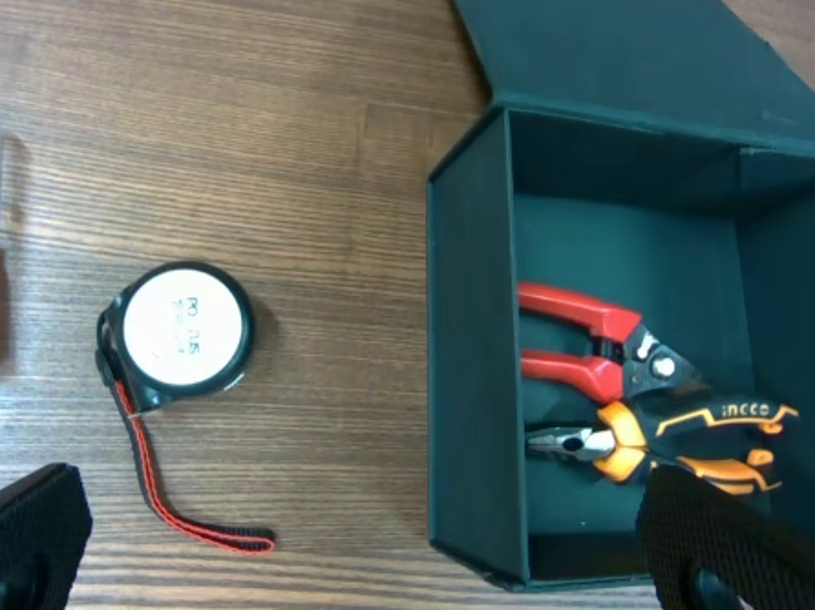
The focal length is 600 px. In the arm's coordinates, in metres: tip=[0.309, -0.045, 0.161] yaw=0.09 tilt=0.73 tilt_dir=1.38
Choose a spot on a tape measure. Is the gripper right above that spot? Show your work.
Tape measure: at (174, 333)
Going straight down, the gripper lands at: (269, 451)
Gap right in the image ≈ -0.041 m
Gap up in the image ≈ 0.044 m
Image right, in the arm's axes = (cos(yaw), sin(yaw)) = (cos(0.09), sin(0.09)) = (0.996, 0.090)
Image up, in the arm's axes = (-sin(yaw), cos(yaw)) = (-0.090, 0.996)
Move = gap right × image right + gap up × image up = -0.041 × (0.996, 0.090) + 0.044 × (-0.090, 0.996) = (-0.045, 0.040) m
Goal = tip + move = (0.309, -0.045) + (-0.045, 0.040) = (0.264, -0.005) m
Length of the move = √((-0.045)² + 0.040²) = 0.060 m
Lined up (within 0.02 m)? 0.060 ≥ 0.02, so no
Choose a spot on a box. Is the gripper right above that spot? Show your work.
Box: at (649, 183)
Going straight down, the gripper lands at: (269, 451)
Gap right in the image ≈ 0.185 m
Gap up in the image ≈ 0.133 m
Image right, in the arm's axes = (cos(yaw), sin(yaw)) = (cos(0.09), sin(0.09)) = (0.996, 0.090)
Image up, in the arm's axes = (-sin(yaw), cos(yaw)) = (-0.090, 0.996)
Move = gap right × image right + gap up × image up = 0.185 × (0.996, 0.090) + 0.133 × (-0.090, 0.996) = (0.172, 0.149) m
Goal = tip + move = (0.309, -0.045) + (0.172, 0.149) = (0.481, 0.104) m
Length of the move = √(0.172² + 0.149²) = 0.228 m
Lined up (within 0.02 m)? 0.228 ≥ 0.02, so no
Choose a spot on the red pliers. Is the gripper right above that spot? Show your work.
Red pliers: at (633, 366)
Going straight down, the gripper lands at: (269, 451)
Gap right in the image ≈ 0.178 m
Gap up in the image ≈ 0.041 m
Image right, in the arm's axes = (cos(yaw), sin(yaw)) = (cos(0.09), sin(0.09)) = (0.996, 0.090)
Image up, in the arm's axes = (-sin(yaw), cos(yaw)) = (-0.090, 0.996)
Move = gap right × image right + gap up × image up = 0.178 × (0.996, 0.090) + 0.041 × (-0.090, 0.996) = (0.174, 0.057) m
Goal = tip + move = (0.309, -0.045) + (0.174, 0.057) = (0.483, 0.012) m
Length of the move = √(0.174² + 0.057²) = 0.183 m
Lined up (within 0.02 m)? 0.183 ≥ 0.02, so no
